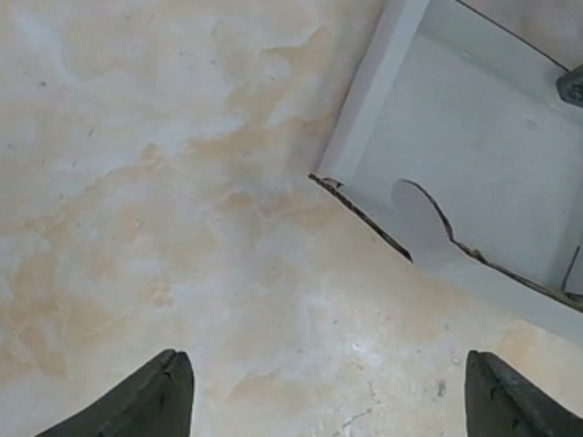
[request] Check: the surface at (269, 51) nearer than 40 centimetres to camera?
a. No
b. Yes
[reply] b
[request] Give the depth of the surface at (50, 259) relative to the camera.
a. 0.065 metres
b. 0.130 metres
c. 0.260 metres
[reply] c
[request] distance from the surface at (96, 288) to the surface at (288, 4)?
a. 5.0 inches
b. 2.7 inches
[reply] a
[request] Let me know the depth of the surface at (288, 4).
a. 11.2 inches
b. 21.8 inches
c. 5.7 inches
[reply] a
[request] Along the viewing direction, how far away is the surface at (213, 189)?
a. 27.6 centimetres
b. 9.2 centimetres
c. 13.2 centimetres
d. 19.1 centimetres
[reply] a
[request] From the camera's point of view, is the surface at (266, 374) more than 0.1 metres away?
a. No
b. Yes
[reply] b
